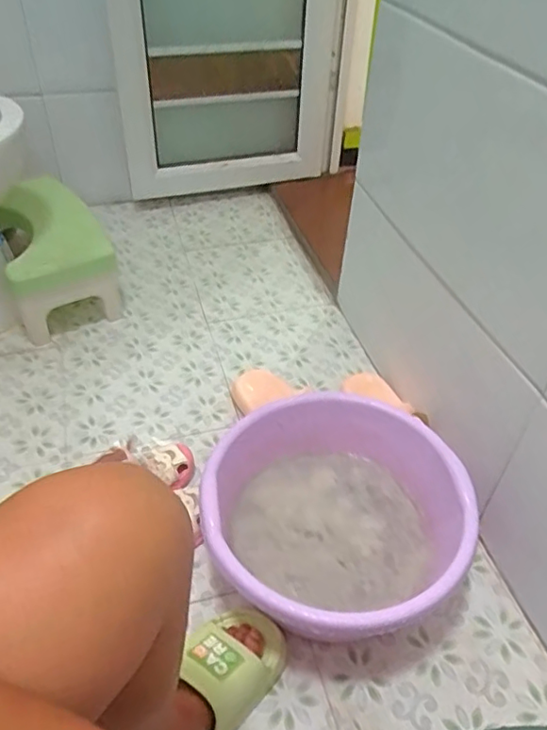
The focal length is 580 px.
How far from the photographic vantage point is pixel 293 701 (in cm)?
72.6

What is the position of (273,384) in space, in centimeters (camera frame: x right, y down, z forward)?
(0.1, 3.7, 110.6)

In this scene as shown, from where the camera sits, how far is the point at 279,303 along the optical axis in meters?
1.330

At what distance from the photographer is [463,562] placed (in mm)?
686

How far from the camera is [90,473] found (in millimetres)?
372

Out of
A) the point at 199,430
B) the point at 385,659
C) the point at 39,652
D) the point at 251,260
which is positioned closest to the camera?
the point at 39,652

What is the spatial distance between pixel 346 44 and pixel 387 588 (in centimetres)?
134.4

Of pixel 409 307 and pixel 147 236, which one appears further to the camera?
pixel 147 236

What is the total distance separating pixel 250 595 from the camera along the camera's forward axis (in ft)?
2.150

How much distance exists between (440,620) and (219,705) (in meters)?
0.322

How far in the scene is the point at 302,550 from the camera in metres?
0.806

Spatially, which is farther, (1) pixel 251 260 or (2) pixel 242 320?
(1) pixel 251 260

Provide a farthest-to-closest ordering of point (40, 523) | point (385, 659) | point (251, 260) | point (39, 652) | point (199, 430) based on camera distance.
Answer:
1. point (251, 260)
2. point (199, 430)
3. point (385, 659)
4. point (40, 523)
5. point (39, 652)

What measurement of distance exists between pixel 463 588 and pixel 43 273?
0.939 m

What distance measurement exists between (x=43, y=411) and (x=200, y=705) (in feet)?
2.139

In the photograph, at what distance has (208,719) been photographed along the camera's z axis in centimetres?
65.4

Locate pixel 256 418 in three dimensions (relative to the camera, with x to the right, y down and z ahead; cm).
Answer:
(-2.6, 7.8, 85.9)

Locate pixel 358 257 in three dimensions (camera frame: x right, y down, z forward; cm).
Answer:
(18.2, -23.0, 124.5)

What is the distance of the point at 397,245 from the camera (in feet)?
3.961

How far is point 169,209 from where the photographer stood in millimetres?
1633

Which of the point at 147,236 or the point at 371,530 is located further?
the point at 147,236

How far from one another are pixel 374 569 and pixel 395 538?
6.3 cm

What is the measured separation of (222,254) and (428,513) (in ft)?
2.811
